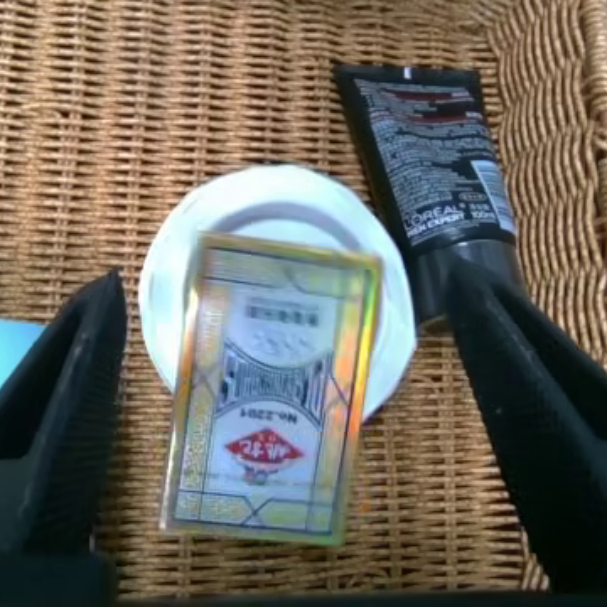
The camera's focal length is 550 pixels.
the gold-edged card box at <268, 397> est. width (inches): 2.4
